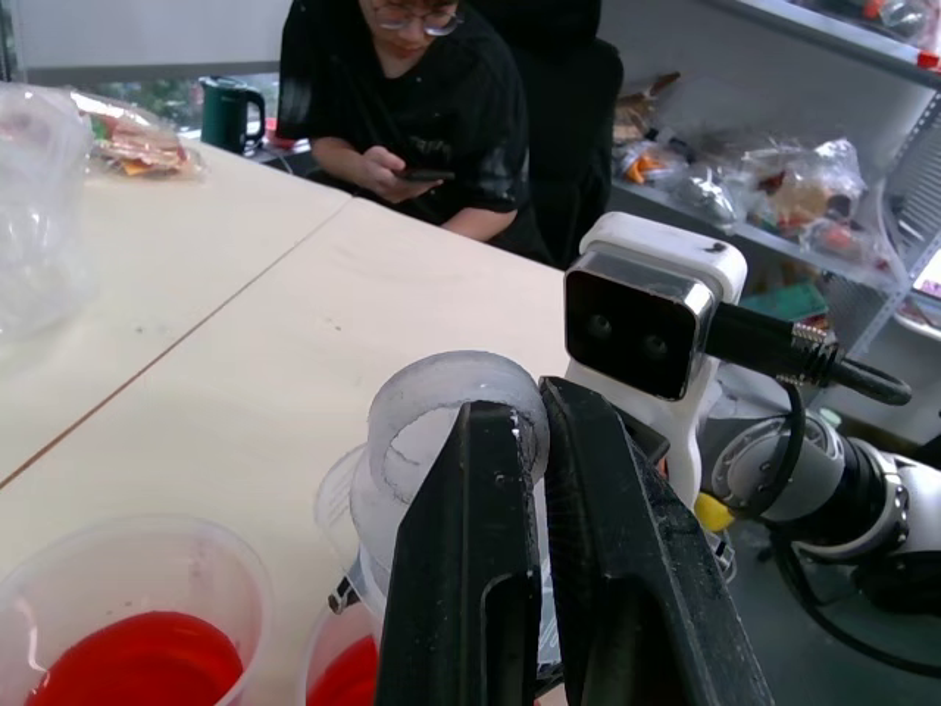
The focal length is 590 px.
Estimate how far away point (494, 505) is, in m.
0.066
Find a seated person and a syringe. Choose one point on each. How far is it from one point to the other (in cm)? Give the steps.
Seated person: at (428, 103), depth: about 96.1 cm
Syringe: at (380, 537), depth: about 11.3 cm
Gap across the image: about 45.9 cm
Depth gap = 96.1 - 11.3 = 84.8 cm
Distance = sqrt(gap across the image^2 + depth gap^2) = sqrt(45.9^2 + 84.8^2) = 96.4 cm
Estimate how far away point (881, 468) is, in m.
0.279
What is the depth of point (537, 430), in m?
0.091
